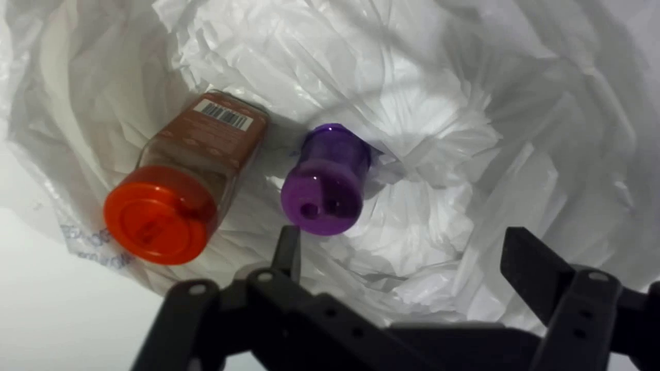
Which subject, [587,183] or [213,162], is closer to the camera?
[213,162]

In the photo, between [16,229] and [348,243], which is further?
[16,229]

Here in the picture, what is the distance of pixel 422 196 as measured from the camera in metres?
0.253

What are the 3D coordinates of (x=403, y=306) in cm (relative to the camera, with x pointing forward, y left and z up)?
(28.9, -5.5, -9.1)

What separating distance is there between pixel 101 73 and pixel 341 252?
18.9 cm

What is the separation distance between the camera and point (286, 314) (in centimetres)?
9.4

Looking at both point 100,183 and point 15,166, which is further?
point 15,166

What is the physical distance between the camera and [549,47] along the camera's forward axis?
0.638ft

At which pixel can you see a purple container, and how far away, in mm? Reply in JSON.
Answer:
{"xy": [330, 174], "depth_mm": 192}

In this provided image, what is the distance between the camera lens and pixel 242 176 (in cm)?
19.9

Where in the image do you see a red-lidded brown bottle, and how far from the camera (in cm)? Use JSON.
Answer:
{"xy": [160, 216], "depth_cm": 15.2}

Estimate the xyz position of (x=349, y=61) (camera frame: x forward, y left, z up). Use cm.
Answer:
(20.9, -1.0, 7.0)

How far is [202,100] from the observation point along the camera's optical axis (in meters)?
0.211

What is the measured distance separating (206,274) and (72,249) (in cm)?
6.4

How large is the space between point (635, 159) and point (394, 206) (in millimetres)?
139

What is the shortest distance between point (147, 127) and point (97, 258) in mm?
86

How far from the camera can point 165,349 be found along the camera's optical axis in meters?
0.085

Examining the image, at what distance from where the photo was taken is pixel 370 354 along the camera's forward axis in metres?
0.077

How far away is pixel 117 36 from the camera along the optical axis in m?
0.174
